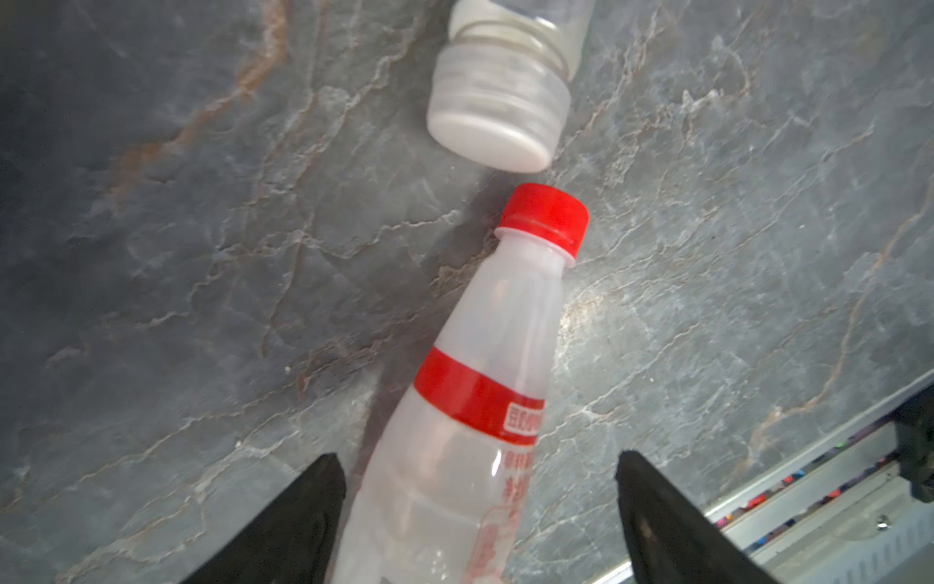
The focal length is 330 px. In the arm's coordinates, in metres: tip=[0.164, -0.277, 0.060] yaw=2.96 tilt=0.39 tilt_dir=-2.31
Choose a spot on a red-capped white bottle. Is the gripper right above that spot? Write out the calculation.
Red-capped white bottle: at (433, 524)
Going straight down, the gripper lands at: (470, 477)
Error right in the image ≈ -0.012 m
Error up in the image ≈ -0.009 m
Image right, in the arm's axes = (cos(yaw), sin(yaw)) = (cos(2.96), sin(2.96)) = (-0.984, 0.181)
Image up, in the arm's axes = (-sin(yaw), cos(yaw)) = (-0.181, -0.984)
Move = error right * image right + error up * image up = -0.012 * (-0.984, 0.181) + (-0.009) * (-0.181, -0.984) = (0.013, 0.007) m
New position = tip + move = (0.164, -0.277) + (0.013, 0.007) = (0.177, -0.270) m
Distance to move = sqrt(0.013^2 + 0.007^2) = 0.015 m
Lined up (within 0.02 m)? 0.015 < 0.02, so yes
